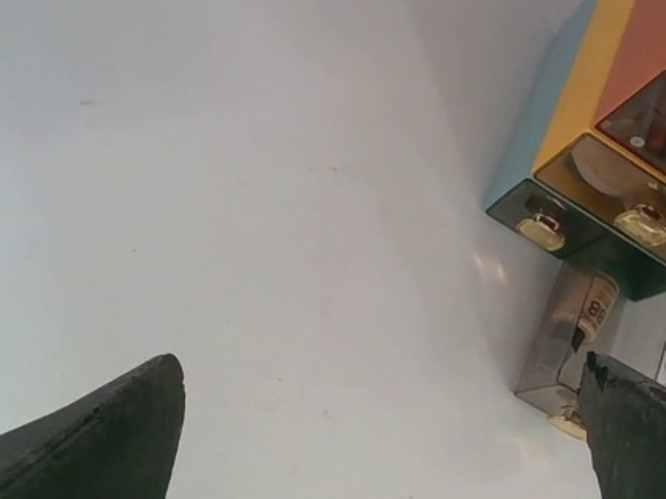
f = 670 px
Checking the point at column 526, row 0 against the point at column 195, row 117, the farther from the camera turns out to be the point at column 526, row 0.
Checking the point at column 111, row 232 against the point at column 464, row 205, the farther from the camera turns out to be the point at column 464, row 205.
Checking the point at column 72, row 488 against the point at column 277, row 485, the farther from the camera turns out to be the point at column 277, row 485.
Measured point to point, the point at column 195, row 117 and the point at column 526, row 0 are 0.35 m apart.
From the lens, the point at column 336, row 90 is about 0.56 m away.
